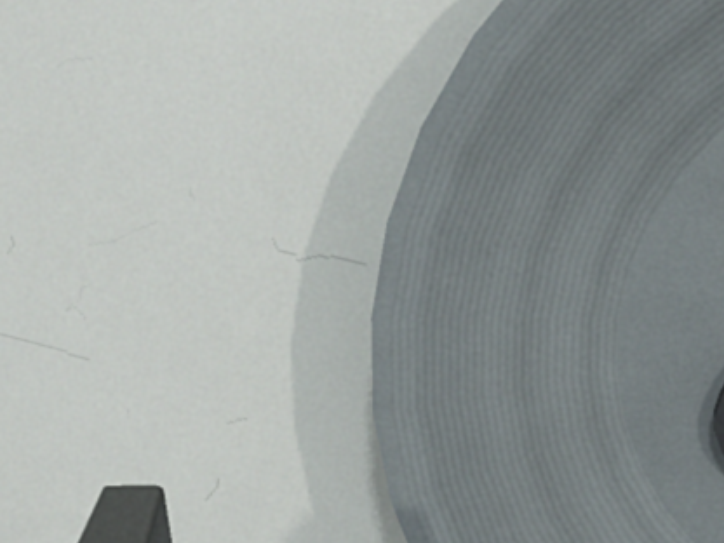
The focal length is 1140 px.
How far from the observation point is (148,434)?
0.229 metres

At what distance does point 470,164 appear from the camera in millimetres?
183

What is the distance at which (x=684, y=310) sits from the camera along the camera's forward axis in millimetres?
196

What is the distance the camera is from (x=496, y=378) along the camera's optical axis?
7.75 inches

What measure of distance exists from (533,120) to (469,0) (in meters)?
0.027

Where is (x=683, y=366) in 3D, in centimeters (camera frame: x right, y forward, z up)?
(5.7, 19.8, -1.7)

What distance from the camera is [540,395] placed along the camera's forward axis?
7.85 inches

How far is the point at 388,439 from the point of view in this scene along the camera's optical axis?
0.641 ft

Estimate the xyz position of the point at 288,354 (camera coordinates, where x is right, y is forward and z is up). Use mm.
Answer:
(-14, 218, -16)

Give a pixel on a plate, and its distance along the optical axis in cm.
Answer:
(709, 207), 19.0 cm

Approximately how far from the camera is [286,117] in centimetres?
20.6

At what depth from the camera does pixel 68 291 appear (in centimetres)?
22.4
